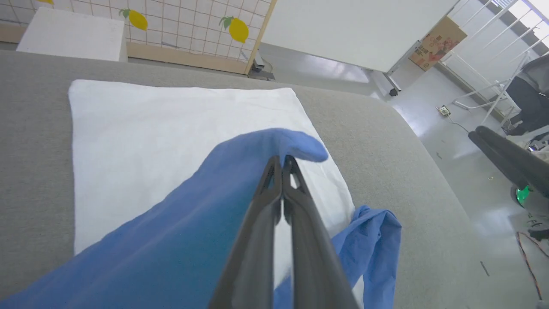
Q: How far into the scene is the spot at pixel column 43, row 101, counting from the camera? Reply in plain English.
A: The distance from the camera to the spot at pixel column 43, row 101 is 237 millimeters.
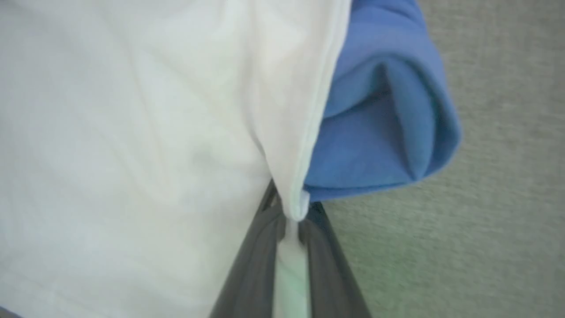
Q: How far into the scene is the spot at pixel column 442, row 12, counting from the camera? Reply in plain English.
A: The distance from the camera to the spot at pixel column 442, row 12 is 86 millimeters.
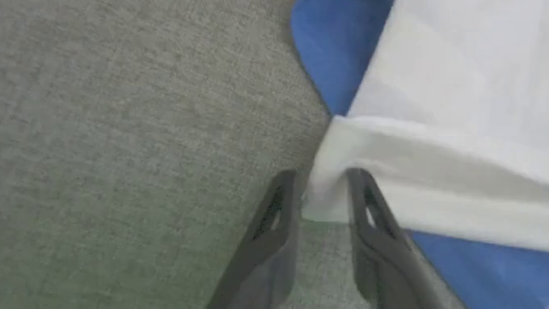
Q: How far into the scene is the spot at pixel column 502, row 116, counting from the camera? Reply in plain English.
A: The distance from the camera to the spot at pixel column 502, row 116 is 158 millimeters.
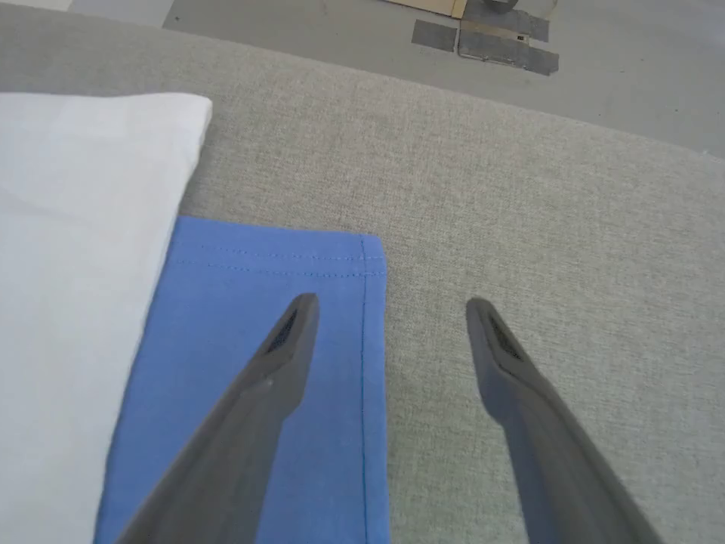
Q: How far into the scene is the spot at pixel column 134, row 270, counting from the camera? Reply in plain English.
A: The distance from the camera to the spot at pixel column 134, row 270 is 137 millimeters.
